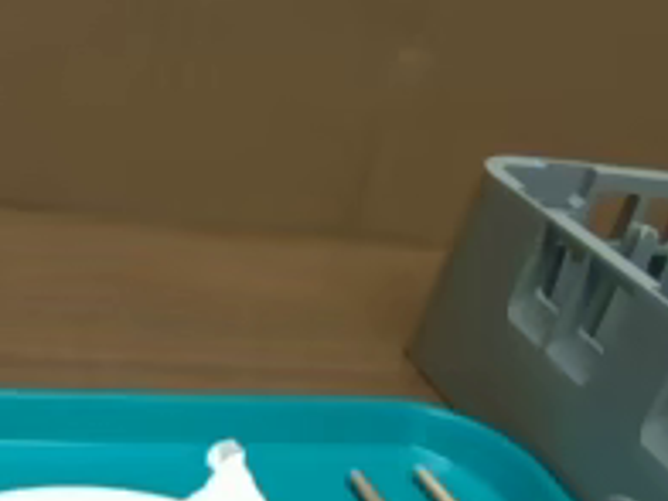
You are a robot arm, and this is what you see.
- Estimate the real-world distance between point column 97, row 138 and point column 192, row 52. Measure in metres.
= 0.068
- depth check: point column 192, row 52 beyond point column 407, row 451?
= yes
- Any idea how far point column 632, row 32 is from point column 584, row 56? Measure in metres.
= 0.030
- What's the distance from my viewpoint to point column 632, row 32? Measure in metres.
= 0.695
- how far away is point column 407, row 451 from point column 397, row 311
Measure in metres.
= 0.151
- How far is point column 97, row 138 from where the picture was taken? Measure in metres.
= 0.602
